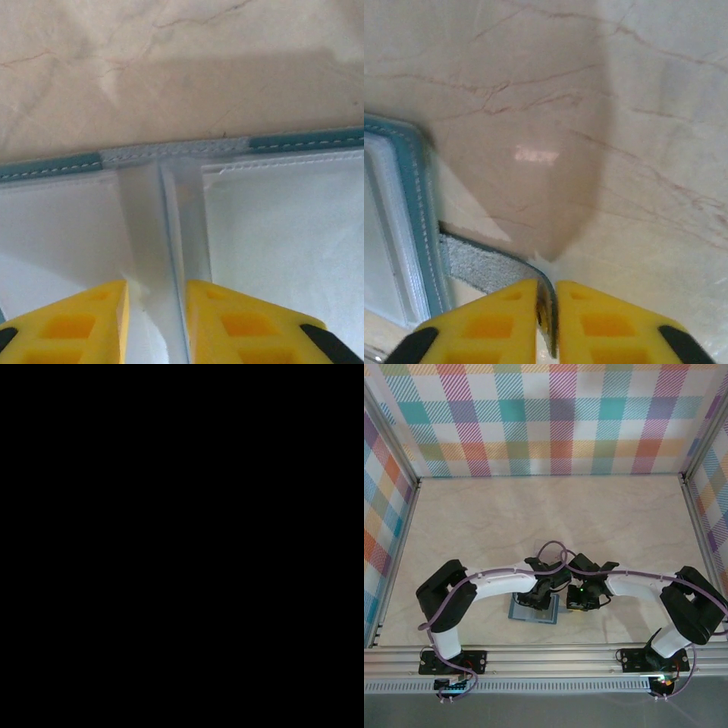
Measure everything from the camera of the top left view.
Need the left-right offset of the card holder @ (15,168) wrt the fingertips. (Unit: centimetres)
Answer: 4.6 cm left
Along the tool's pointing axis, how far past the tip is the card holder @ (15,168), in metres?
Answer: about 0.021 m
